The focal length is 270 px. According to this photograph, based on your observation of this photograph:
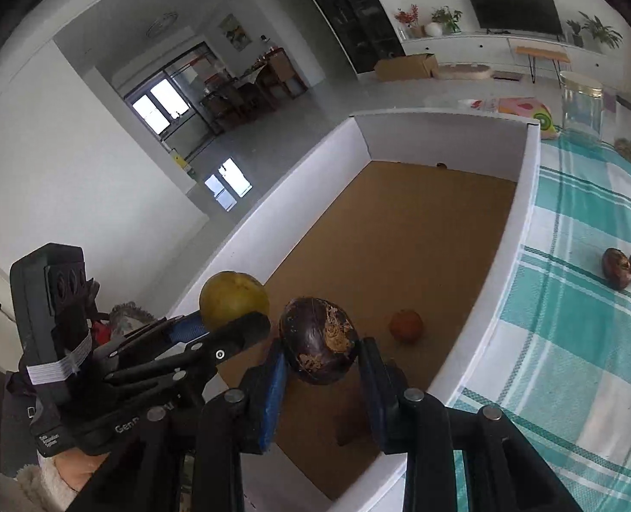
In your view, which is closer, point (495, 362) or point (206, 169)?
point (495, 362)

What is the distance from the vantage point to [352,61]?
260.2 centimetres

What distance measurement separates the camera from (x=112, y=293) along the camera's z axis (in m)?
1.517

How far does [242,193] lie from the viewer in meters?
2.119

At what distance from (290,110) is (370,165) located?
3.267 m

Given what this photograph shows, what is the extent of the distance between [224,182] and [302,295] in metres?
2.497

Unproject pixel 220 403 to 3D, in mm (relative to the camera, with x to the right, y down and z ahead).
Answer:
(-30, 44, 68)

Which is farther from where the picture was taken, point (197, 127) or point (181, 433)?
point (197, 127)

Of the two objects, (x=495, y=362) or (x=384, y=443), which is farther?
(x=495, y=362)

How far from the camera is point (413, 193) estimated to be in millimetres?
355

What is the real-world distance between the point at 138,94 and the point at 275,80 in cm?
260.1

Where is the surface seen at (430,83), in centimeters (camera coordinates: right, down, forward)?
(102.8, -161.8, 188.1)

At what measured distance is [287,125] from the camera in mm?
2745

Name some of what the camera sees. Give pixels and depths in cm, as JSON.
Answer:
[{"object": "dark fruit", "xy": [318, 340], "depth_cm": 10.2}]

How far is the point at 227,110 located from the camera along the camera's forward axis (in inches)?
154.13

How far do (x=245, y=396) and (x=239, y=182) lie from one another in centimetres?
245.9

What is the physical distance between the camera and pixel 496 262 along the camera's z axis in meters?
0.145

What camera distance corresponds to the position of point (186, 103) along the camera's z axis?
400.4cm
